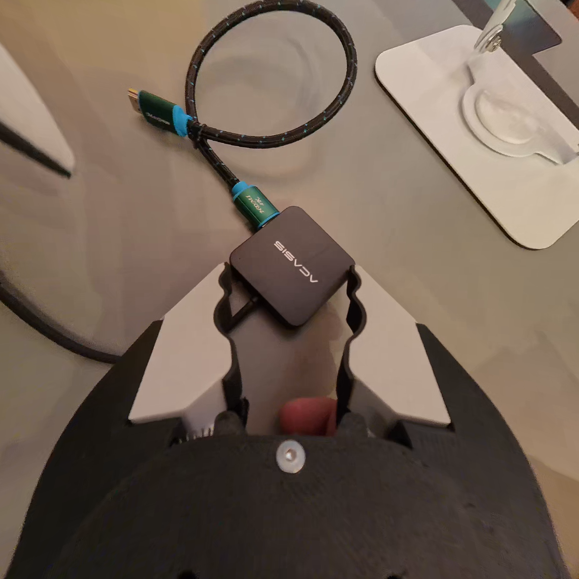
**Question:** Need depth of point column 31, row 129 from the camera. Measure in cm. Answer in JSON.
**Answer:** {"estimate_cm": 6.2}

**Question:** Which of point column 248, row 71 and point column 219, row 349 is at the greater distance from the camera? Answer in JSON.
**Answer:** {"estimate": "point column 248, row 71"}

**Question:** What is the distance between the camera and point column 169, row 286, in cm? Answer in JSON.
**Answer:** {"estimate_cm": 14.5}

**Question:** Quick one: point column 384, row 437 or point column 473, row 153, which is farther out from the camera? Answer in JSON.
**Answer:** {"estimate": "point column 473, row 153"}

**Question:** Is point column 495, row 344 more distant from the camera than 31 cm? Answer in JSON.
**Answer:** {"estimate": false}

